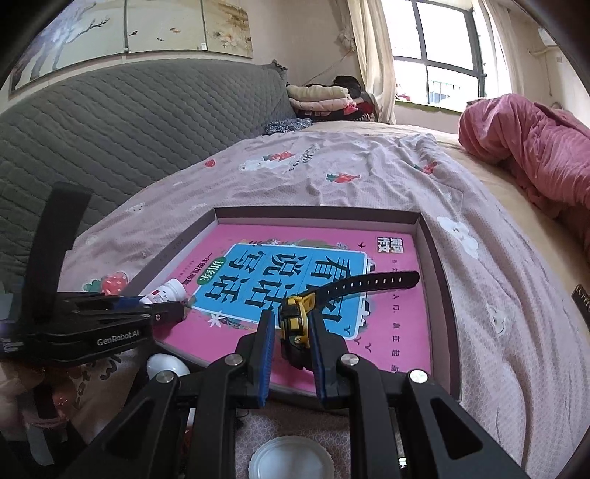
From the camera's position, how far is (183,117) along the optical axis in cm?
73.8

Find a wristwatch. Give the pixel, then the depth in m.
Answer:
(295, 321), 0.131 m

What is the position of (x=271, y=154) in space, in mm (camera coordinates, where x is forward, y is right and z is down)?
(677, -69, -334)

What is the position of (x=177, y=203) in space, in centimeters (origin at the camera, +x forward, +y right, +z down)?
(45.1, -25.8, -12.1)

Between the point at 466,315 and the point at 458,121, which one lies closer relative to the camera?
the point at 466,315

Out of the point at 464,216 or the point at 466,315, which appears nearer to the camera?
the point at 466,315

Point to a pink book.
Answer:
[398,324]

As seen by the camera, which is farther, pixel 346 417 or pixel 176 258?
pixel 176 258

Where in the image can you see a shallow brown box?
[439, 265]

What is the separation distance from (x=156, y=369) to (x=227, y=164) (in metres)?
0.644

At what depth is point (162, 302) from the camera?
0.576ft

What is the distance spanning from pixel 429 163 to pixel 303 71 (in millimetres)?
2514

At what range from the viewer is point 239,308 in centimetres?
20.1

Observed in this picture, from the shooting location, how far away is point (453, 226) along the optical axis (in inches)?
10.99

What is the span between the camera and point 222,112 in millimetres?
938

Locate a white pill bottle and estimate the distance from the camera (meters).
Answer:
[166, 293], 0.194 meters

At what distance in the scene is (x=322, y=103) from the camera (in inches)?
59.30

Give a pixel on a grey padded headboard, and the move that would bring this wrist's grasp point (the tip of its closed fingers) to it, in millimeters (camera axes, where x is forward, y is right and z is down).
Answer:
[129,118], offset (395, -576, -527)

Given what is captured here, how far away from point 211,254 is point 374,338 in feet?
0.723

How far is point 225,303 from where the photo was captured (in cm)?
20.9

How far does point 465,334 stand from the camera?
13.9cm

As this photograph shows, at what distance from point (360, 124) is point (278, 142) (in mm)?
848
